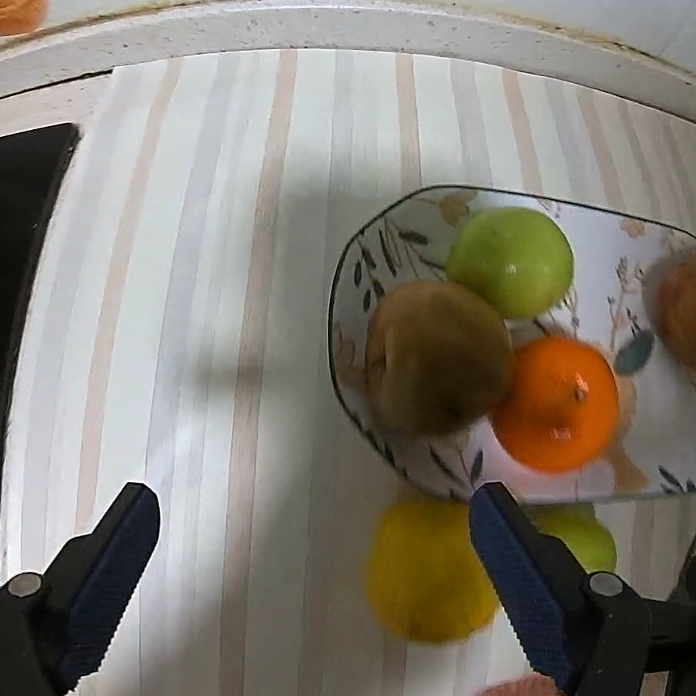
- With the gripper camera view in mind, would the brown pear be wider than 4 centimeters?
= yes
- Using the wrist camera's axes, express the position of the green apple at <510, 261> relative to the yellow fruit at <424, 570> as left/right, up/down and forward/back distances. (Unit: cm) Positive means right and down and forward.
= [4.3, -12.1, 2.7]
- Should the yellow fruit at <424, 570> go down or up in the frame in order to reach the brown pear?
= up
